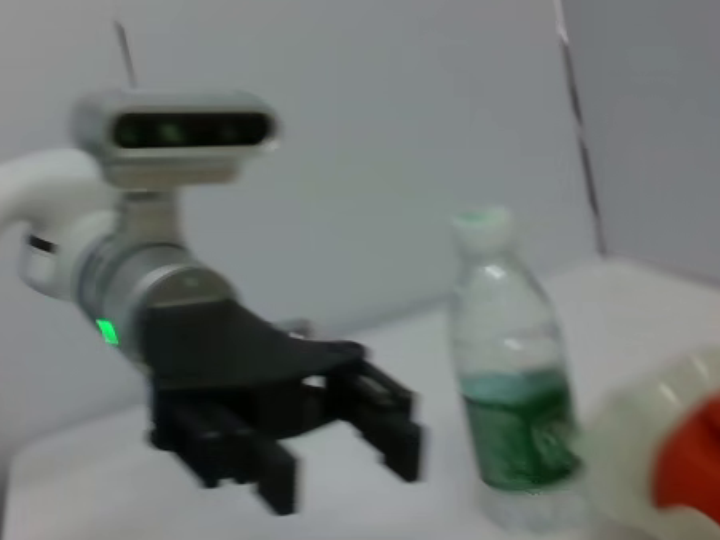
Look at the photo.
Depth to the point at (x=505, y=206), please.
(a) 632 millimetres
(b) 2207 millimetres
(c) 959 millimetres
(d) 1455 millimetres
(c) 959 millimetres
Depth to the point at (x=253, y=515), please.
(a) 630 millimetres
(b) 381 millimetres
(a) 630 millimetres
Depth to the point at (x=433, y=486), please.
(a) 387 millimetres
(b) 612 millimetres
(b) 612 millimetres
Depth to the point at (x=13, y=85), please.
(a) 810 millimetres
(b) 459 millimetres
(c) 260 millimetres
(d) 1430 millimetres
(a) 810 millimetres
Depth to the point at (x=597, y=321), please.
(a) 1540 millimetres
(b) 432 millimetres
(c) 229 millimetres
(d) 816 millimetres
(d) 816 millimetres
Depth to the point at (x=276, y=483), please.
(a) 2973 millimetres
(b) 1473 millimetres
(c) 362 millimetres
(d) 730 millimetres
(c) 362 millimetres
